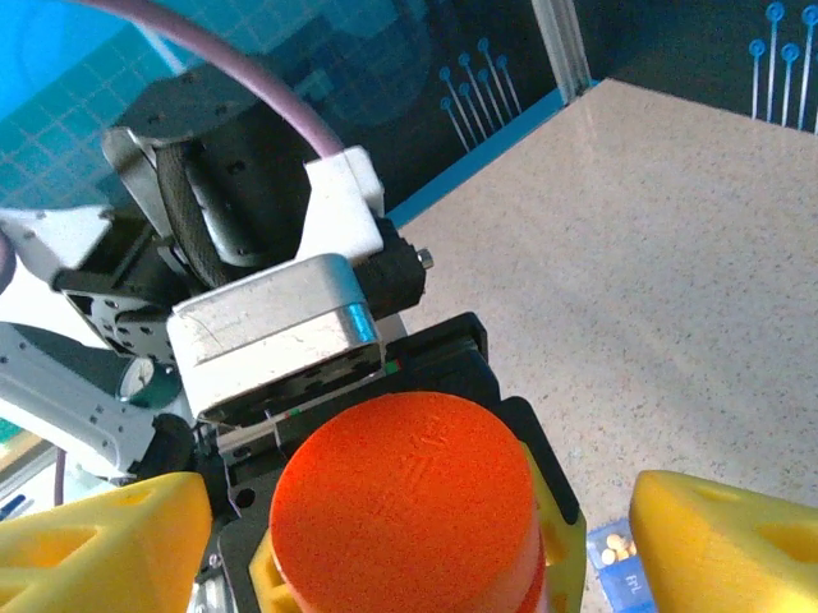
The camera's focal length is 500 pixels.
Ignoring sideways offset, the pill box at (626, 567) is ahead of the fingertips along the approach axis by 16.8 cm.
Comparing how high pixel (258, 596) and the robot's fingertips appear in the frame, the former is lower.
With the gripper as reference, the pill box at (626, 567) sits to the right.
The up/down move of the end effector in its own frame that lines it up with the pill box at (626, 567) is 24.8 cm down.
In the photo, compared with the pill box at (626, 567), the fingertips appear higher.
